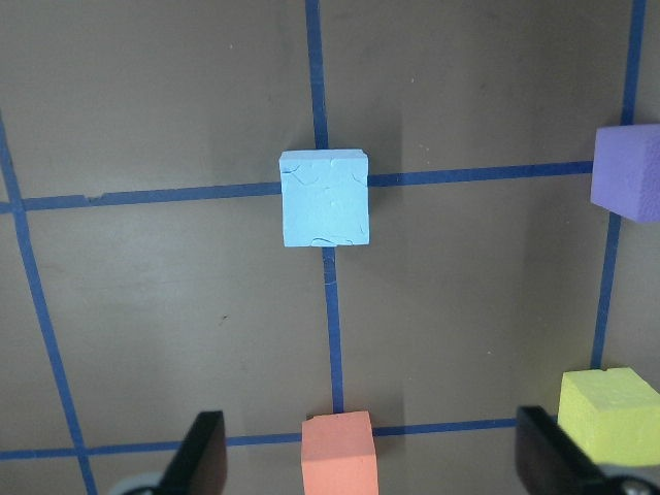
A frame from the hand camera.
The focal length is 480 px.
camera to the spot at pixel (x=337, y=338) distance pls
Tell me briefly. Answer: Roughly 42.2 cm from the viewpoint.
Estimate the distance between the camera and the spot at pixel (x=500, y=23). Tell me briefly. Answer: The depth is 34.5 cm.
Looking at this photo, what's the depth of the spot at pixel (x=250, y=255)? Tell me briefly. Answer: It's 39.6 cm away.
